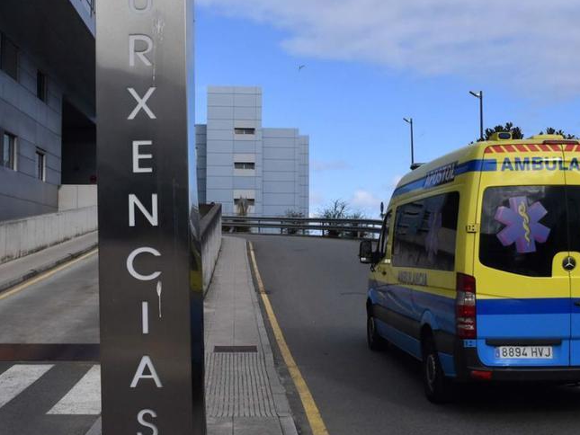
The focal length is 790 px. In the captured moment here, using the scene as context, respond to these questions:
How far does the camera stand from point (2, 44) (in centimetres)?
2864

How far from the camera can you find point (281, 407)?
7.69 meters

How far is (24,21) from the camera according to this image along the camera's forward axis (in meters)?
28.4

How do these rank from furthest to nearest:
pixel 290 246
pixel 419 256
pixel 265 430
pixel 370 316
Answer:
pixel 290 246 → pixel 370 316 → pixel 419 256 → pixel 265 430

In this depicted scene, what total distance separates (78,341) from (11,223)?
38.6 ft

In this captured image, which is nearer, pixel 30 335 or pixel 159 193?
pixel 159 193

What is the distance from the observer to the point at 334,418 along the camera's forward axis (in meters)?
7.61

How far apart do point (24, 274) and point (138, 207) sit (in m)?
16.1

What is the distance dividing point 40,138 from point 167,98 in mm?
31275

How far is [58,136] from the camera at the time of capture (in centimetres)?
3676

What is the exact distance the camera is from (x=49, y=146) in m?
35.2

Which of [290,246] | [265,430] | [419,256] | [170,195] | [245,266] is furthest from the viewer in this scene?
[290,246]

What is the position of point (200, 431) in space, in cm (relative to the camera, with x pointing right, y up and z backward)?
(-49, -117, -437)

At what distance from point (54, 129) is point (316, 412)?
30.7 meters

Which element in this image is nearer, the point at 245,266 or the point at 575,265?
the point at 575,265

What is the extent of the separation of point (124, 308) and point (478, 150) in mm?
4364

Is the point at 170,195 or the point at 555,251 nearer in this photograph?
the point at 170,195

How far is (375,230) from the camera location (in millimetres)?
38128

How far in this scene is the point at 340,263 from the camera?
2536 centimetres

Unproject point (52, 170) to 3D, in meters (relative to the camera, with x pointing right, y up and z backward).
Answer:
(-10.80, 2.15, -36.17)

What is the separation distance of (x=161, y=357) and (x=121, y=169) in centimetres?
100

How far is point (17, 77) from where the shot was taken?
99.7 ft

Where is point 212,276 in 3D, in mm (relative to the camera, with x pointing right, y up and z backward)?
(-2027, -1542, -20878)
